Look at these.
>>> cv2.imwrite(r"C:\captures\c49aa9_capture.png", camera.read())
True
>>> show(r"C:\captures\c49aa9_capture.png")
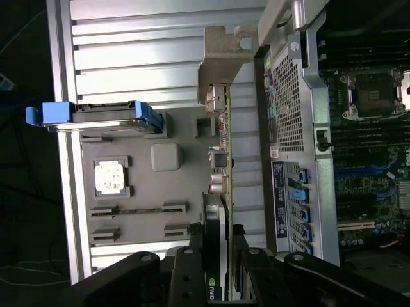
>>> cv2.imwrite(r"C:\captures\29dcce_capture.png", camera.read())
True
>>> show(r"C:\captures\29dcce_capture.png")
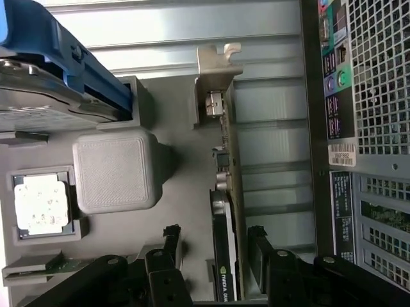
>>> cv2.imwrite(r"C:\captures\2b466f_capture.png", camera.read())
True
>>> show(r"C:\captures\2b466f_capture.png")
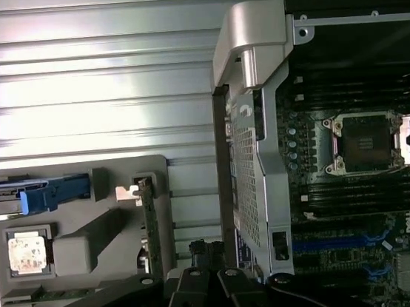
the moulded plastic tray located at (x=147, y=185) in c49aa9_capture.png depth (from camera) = 0.398 meters
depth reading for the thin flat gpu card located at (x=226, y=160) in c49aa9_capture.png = 0.150 meters
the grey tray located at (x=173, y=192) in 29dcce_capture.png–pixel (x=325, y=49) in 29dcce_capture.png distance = 0.178 meters
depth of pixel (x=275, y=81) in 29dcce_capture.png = 0.232 meters
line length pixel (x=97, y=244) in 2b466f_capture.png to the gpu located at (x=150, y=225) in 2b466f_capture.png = 0.061 meters
